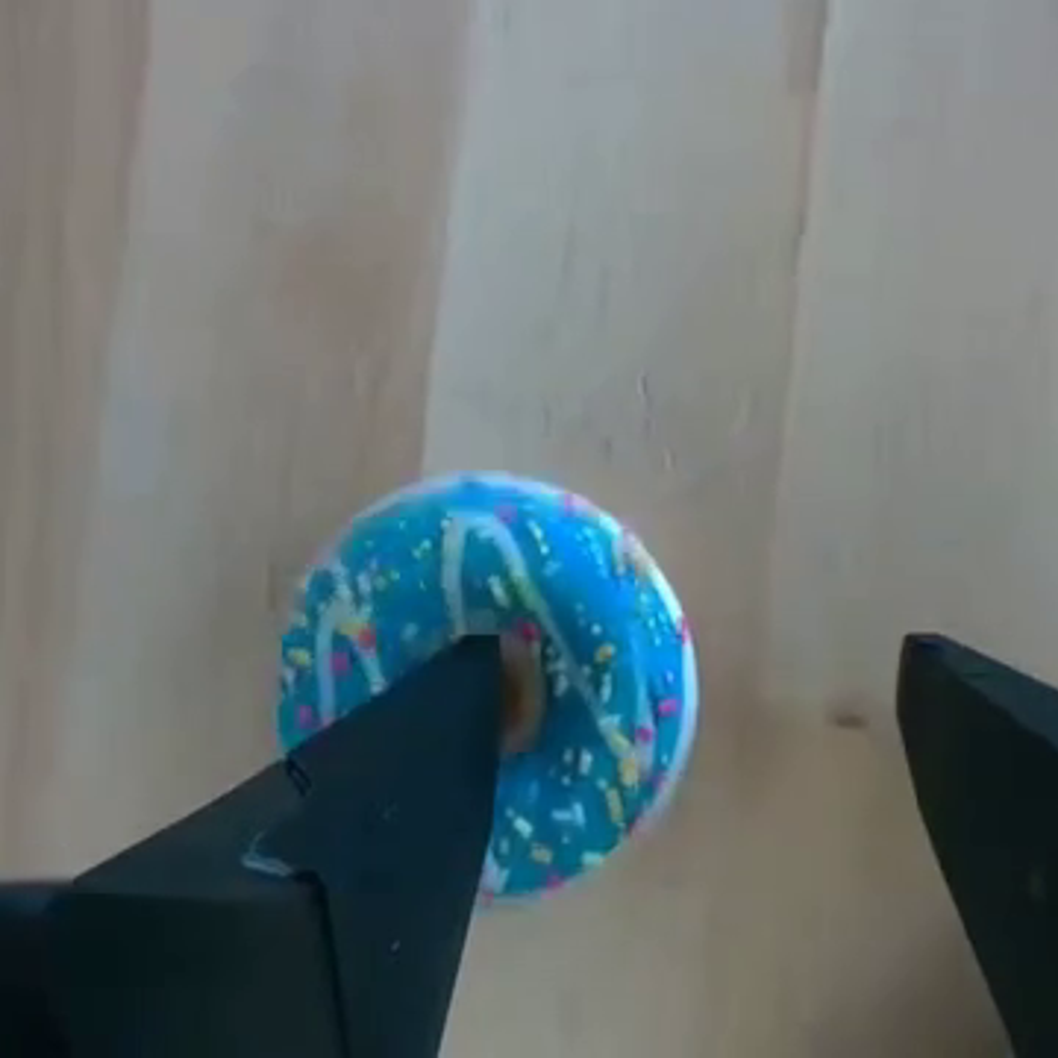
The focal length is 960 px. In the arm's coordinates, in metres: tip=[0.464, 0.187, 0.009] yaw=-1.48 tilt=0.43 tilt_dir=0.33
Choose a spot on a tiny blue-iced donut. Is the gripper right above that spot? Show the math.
Tiny blue-iced donut: pixel (601, 700)
Where the gripper would land: (724, 677)
Error right in the image ~ -0.014 m
Error up in the image ~ -0.001 m
Image right, in the arm's axes = (cos(yaw), sin(yaw)) = (cos(-1.48), sin(-1.48)) = (0.091, -0.996)
Image up, in the arm's axes = (-sin(yaw), cos(yaw)) = (0.996, 0.091)
Move = error right * image right + error up * image up = -0.014 * (0.091, -0.996) + (-0.001) * (0.996, 0.091) = (-0.002, 0.014) m
Target = tip + move = (0.464, 0.187) + (-0.002, 0.014) = (0.462, 0.201) m
Length of the move = sqrt((-0.002)**2 + 0.014**2) = 0.014 m
Lined up (within 0.02 m)? 0.014 < 0.02, so yes
